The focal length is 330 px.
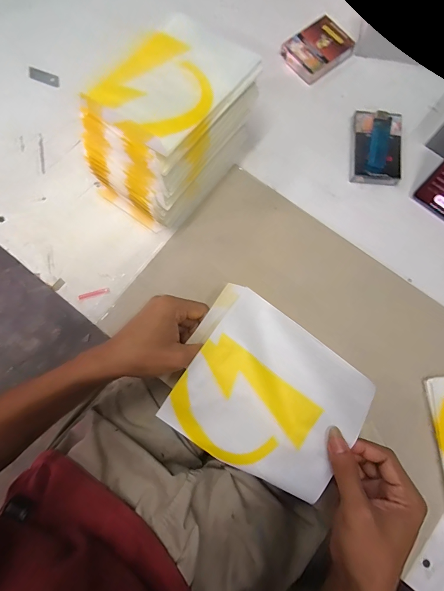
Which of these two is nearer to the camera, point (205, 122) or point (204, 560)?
point (205, 122)

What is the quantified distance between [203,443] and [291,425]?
0.092m

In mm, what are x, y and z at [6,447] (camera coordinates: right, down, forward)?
(-217, 154, 333)

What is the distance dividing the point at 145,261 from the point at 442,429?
0.405 m

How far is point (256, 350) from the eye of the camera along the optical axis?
13.10 inches

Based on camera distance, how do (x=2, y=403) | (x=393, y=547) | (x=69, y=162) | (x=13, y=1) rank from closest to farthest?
(x=393, y=547) < (x=2, y=403) < (x=69, y=162) < (x=13, y=1)

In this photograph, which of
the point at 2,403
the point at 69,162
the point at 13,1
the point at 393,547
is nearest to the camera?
the point at 393,547

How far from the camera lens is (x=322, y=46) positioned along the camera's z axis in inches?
18.50

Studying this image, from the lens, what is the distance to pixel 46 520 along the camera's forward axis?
0.391m

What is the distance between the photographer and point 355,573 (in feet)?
0.867

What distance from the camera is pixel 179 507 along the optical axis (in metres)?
0.409

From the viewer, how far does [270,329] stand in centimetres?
33.9

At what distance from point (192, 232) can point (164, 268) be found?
0.197 feet

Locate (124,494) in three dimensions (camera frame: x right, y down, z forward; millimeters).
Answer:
(-127, 259, 427)

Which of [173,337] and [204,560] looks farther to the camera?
[204,560]

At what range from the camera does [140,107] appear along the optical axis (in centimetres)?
33.5

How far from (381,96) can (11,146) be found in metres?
0.534

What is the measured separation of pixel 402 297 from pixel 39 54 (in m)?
0.624

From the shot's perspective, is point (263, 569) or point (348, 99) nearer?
point (263, 569)

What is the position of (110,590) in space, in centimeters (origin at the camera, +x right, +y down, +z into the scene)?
(-10.4, 27.6, 30.7)

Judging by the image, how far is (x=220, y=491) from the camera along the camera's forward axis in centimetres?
45.9

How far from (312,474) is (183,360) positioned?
0.163 m

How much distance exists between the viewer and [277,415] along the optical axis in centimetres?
32.0
